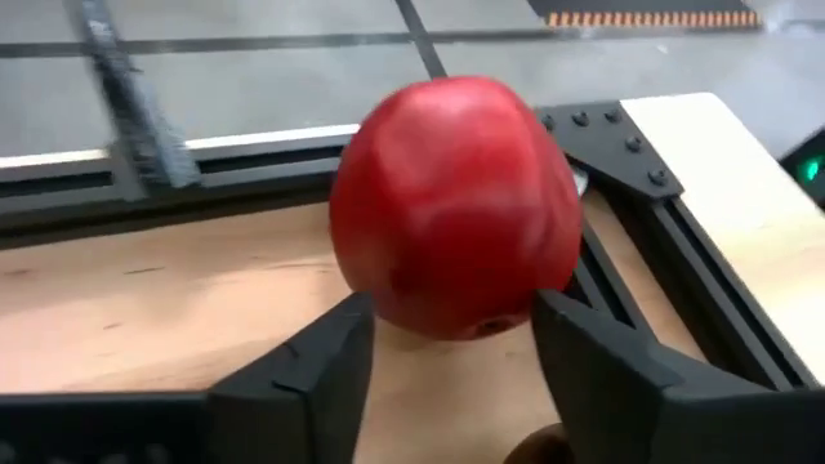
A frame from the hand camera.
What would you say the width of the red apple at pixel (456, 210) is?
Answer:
Approximately 6.9 centimetres.
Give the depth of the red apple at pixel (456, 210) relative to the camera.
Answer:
Approximately 9.7 centimetres.
